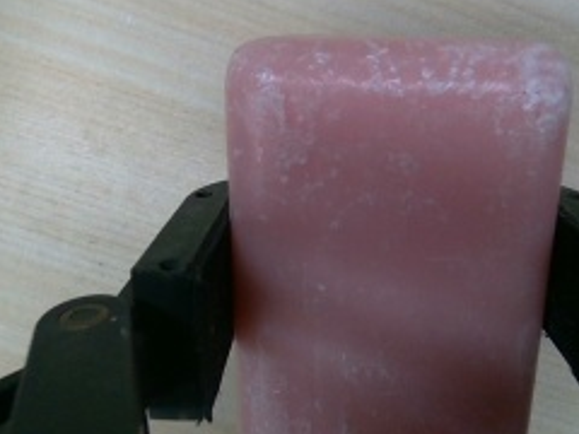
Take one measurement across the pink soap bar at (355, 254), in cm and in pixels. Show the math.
Physical span ≈ 4.3 cm
Edges: (236, 252), (549, 259)
Apparent span = √((549 - 236)² + (259 - 252)²) = 313 px
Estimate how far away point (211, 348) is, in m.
0.073
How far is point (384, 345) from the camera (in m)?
0.071
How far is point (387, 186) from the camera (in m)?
0.066
